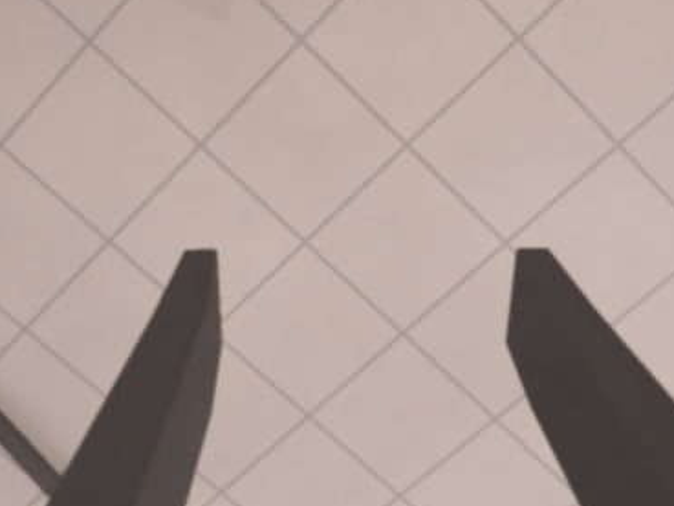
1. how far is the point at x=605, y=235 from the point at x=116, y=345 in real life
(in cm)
13.1
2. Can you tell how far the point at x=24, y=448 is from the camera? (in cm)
24.0
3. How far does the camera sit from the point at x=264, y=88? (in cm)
20.7
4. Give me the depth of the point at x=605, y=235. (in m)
0.218
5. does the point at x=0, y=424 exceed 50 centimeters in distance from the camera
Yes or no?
No
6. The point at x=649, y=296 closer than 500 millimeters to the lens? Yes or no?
Yes
